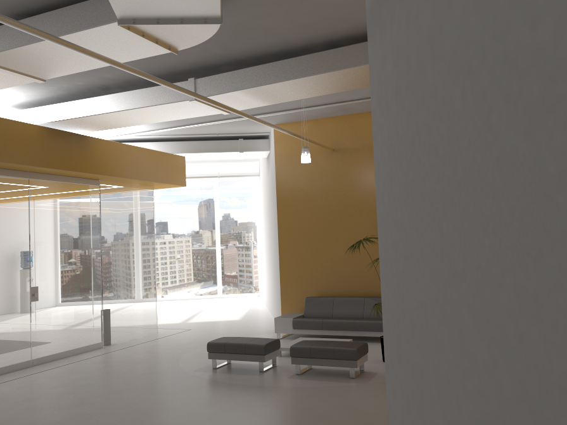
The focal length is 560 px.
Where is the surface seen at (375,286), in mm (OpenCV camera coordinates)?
(1859, 1490, 11355)

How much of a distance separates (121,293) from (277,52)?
6296mm

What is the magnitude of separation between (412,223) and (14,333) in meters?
7.86

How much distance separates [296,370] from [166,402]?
201 centimetres

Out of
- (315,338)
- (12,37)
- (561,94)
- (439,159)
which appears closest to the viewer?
(561,94)

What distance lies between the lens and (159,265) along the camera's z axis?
1989 cm

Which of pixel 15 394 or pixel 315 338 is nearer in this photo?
pixel 15 394

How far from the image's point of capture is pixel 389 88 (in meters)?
3.81

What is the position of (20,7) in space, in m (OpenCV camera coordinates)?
(-2.79, -2.17, 5.89)

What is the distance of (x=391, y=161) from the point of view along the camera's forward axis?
385 centimetres

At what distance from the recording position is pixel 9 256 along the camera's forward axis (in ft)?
29.7

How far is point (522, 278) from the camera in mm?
2209

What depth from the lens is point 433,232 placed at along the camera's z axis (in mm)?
3119

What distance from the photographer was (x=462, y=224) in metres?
2.73

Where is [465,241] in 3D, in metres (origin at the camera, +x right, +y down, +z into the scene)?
(0.87, 0.14, 2.71)

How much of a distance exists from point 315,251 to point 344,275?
802mm

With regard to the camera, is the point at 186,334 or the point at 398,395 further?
the point at 186,334

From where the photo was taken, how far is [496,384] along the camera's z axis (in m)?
2.45

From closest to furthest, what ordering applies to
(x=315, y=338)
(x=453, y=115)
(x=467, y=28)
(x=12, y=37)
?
1. (x=467, y=28)
2. (x=453, y=115)
3. (x=12, y=37)
4. (x=315, y=338)

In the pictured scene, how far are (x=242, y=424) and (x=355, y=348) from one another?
233 cm

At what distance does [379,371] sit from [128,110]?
17.7 feet

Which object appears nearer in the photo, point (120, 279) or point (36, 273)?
point (36, 273)

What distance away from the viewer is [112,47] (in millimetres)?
6113
